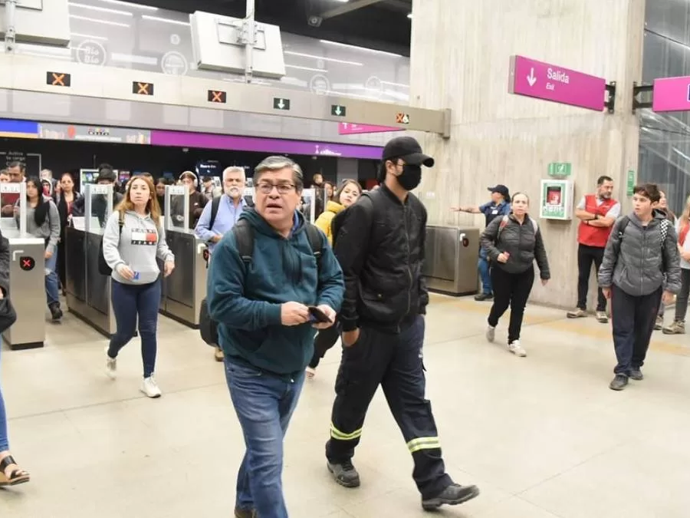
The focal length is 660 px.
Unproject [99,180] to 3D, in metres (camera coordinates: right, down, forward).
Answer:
(-2.72, -0.86, 7.27)

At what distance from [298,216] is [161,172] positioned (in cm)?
1440

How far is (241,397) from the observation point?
2.27m

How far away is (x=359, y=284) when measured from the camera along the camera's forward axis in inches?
117

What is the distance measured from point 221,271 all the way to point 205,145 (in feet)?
45.1

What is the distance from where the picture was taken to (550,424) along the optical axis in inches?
166

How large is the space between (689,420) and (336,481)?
256 centimetres

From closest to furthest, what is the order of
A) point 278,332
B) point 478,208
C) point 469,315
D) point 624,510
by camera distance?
point 278,332
point 624,510
point 469,315
point 478,208

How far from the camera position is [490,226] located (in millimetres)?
6056

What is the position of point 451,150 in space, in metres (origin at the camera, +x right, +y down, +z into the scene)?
(1.60, -1.64, 10.05)

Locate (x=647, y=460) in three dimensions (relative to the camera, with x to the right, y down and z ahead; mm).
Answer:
(1665, 1107, 3688)

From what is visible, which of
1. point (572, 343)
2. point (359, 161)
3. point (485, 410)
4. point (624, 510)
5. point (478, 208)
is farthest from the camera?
point (359, 161)

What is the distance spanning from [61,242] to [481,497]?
23.0 feet

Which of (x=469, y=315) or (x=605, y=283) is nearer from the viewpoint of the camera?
(x=605, y=283)

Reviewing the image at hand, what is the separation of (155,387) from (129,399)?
0.18m

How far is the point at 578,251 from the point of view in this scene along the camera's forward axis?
809 centimetres

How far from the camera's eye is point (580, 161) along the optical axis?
831 cm

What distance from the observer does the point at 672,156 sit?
8.85 m

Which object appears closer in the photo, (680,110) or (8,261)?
(8,261)

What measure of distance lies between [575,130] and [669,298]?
4036 millimetres

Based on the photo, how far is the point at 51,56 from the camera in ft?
43.4

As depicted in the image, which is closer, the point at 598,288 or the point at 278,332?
the point at 278,332

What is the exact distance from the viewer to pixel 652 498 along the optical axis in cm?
321
